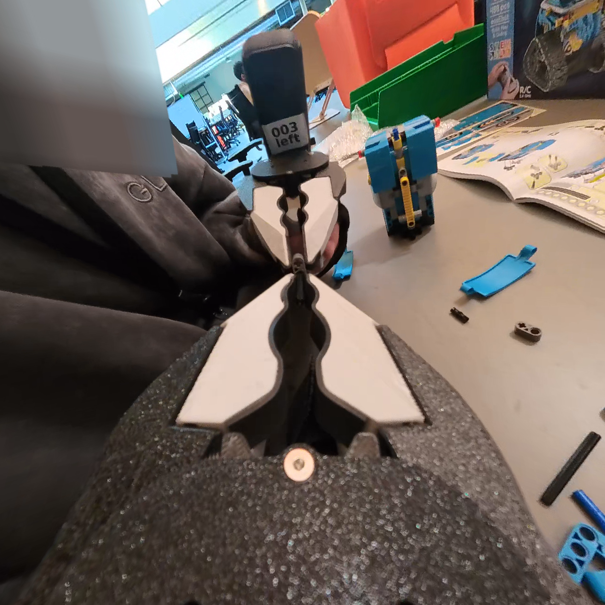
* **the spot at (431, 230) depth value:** 31.1 cm.
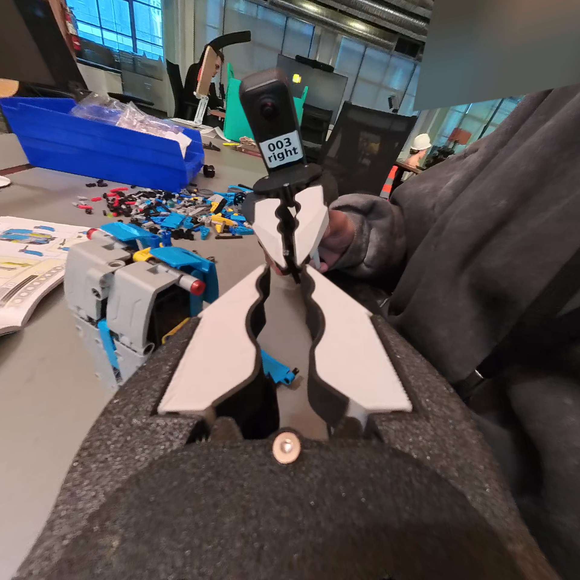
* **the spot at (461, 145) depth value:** 495.4 cm.
